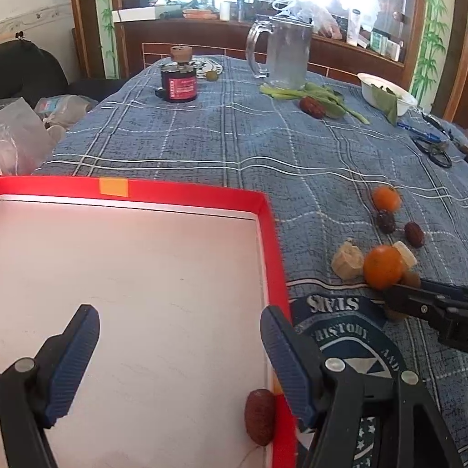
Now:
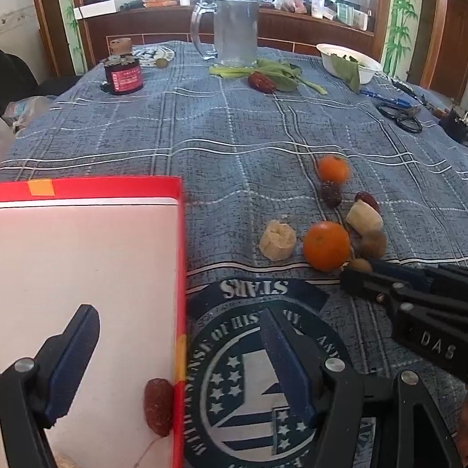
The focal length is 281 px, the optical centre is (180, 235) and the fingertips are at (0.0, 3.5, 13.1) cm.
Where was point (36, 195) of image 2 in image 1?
[105, 194]
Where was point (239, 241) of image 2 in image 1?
[318, 259]
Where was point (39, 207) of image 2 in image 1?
[107, 207]
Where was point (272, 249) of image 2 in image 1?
[345, 268]
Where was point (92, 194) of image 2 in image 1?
[170, 199]
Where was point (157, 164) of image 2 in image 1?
[230, 177]
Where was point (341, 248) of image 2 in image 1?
[395, 268]
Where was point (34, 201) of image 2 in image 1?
[101, 199]
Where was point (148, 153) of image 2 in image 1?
[218, 165]
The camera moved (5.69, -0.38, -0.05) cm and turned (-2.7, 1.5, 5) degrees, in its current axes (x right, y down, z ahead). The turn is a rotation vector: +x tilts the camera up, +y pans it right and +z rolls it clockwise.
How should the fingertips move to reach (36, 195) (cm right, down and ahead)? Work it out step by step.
In image 1: (105, 194)
Lens distortion: too large to triangulate
Depth by eye ≈ 22.6 cm
Right of the camera ≈ -12.8 cm
Down from the camera ≈ -3.6 cm
From the fingertips = (right, down, depth) − fingertips = (-12.8, -3.6, 22.6) − (0.0, 3.5, 13.1) = (-12.8, -7.1, 9.5) cm
Between the fingers? no
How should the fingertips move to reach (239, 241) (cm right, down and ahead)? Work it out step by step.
In image 1: (318, 259)
Lens distortion: too large to triangulate
Depth by eye ≈ 19.7 cm
Right of the camera = (x − centre x) × depth ÷ focal length = (239 − 180) × 19.7 ÷ 281 = 4.1 cm
Down from the camera = (y − centre y) × depth ÷ focal length = (241 − 235) × 19.7 ÷ 281 = 0.4 cm
From the fingertips = (right, down, depth) − fingertips = (4.1, 0.4, 19.7) − (0.0, 3.5, 13.1) = (4.1, -3.1, 6.6) cm
Between the fingers? no
